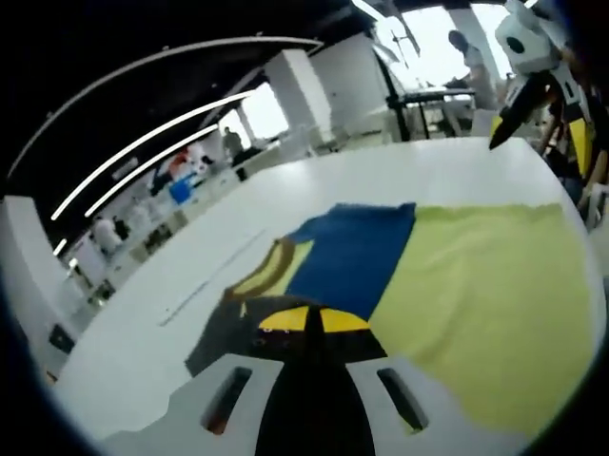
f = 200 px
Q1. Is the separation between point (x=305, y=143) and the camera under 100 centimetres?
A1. Nope.

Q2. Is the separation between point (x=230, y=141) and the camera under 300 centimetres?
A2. Nope.

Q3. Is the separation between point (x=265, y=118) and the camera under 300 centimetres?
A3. Nope.

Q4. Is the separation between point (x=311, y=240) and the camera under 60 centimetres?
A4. Yep.

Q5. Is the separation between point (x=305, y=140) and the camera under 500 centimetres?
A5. Yep.

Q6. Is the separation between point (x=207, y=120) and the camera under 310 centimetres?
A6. Nope.

